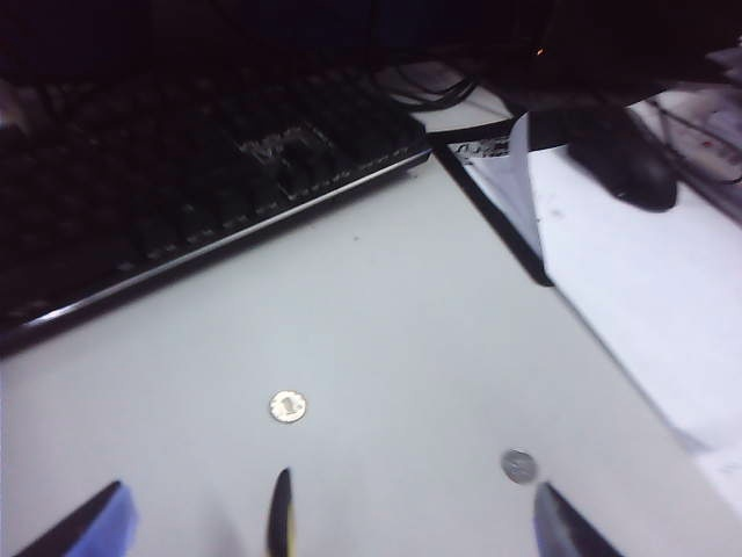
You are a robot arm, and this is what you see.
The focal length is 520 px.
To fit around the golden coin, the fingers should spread 1.9cm.
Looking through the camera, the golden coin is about 27.3cm away.
